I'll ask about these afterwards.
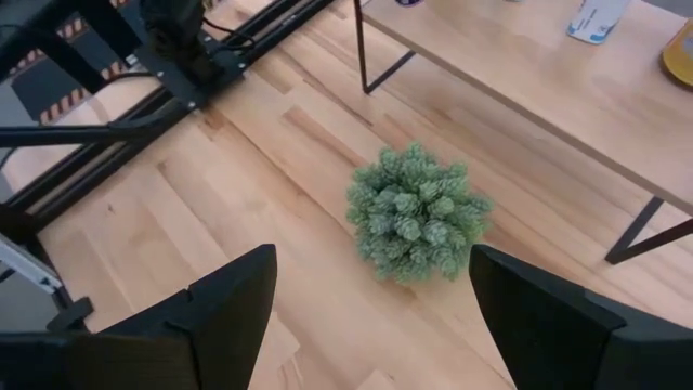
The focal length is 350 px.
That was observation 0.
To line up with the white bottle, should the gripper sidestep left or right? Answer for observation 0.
right
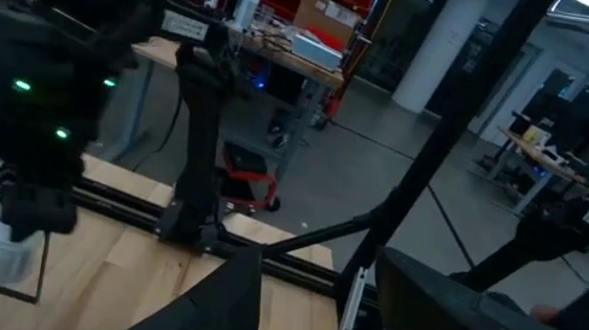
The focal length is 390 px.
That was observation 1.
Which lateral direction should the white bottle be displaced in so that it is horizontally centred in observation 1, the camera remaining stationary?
right
